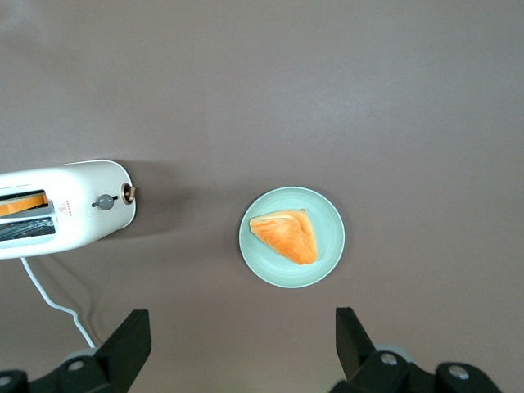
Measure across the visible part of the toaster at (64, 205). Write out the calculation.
Actual span ≈ 12.4 cm
Opposite edges: (58, 166), (71, 248)
Span in pixels = √((71 - 58)² + (248 - 166)²) = 83 px
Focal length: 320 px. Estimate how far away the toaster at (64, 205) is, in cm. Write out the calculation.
Distance = focal length · actual span / span in pixels = 320 · 12.4 / 83 = 47.8 cm
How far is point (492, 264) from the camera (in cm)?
61.7
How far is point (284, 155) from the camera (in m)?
0.594
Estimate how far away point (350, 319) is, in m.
0.123
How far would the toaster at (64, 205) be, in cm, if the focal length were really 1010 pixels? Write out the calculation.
Distance = focal length · actual span / span in pixels = 1010 · 12.4 / 83 = 150.9 cm
